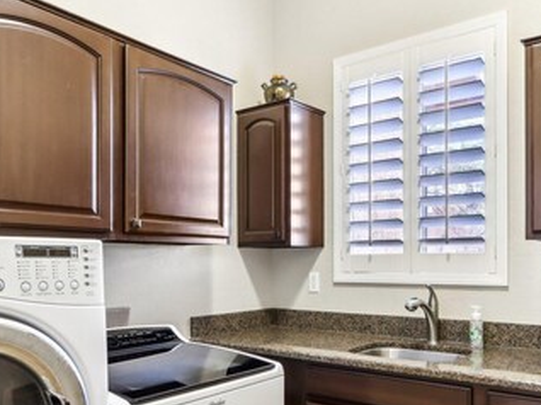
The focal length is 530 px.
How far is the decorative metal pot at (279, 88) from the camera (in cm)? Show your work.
Edges: (260, 87), (297, 87)
Physical size ≈ 20.0 cm
Size in the image = 297 - 260 = 37 px
Distance from the camera = focal length * physical size / size in the image = 530 * 20.0 / 37 = 286.5 cm
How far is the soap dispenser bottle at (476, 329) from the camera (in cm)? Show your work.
Edges: (475, 305), (477, 352)
Physical size ≈ 21.4 cm
Size in the image = sqrt((477 - 475)^2 + (352 - 305)^2) = 47 px
Distance from the camera = focal length * physical size / size in the image = 530 * 21.4 / 47 = 241.3 cm
